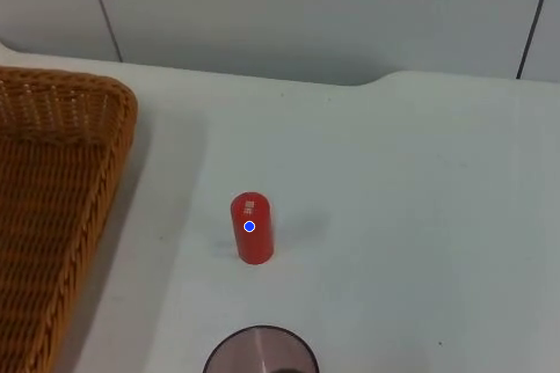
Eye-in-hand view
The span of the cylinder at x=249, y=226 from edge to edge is 3cm.
